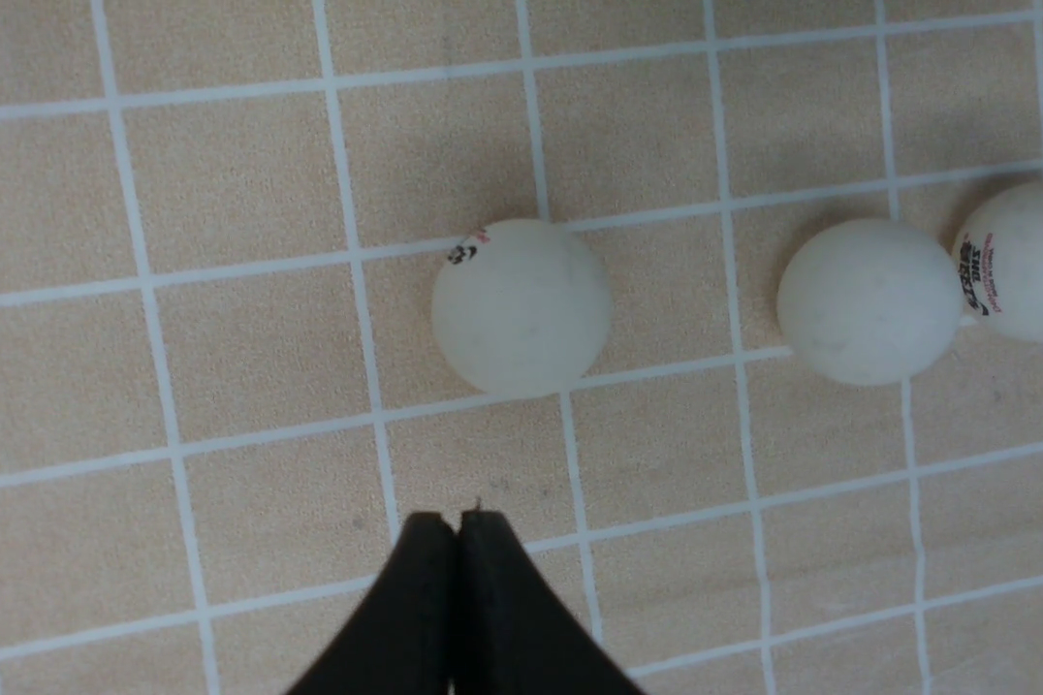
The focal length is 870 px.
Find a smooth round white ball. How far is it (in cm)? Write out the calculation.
Position in the image: (522, 292)
Edges: (432, 302), (611, 315)
Apparent size = sqrt((611 - 432)^2 + (315 - 302)^2) = 179 px
Real size ≈ 3.8 cm
Depth = focal length * real size / apparent size = 870 * 3.8 / 179 = 18.5 cm
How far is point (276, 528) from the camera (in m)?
0.207
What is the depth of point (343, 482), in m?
0.209
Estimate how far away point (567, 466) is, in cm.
22.0
